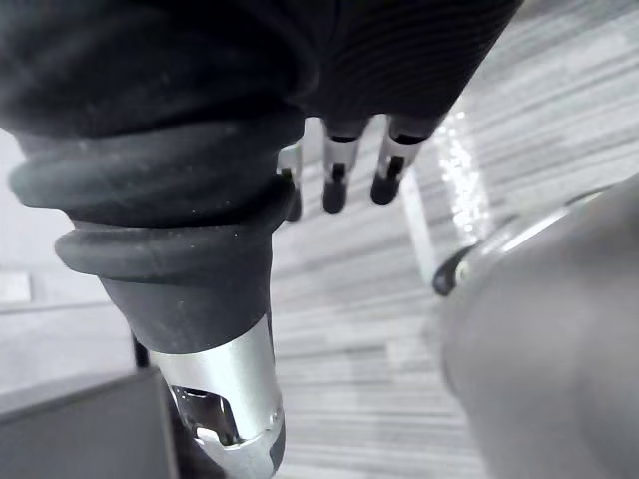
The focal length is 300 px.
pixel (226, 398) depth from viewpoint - 3.1 in
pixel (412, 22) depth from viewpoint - 2.4 in
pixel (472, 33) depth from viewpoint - 2.6 in
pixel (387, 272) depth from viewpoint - 25.9 in
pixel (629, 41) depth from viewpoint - 18.2 in
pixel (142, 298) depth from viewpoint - 2.4 in
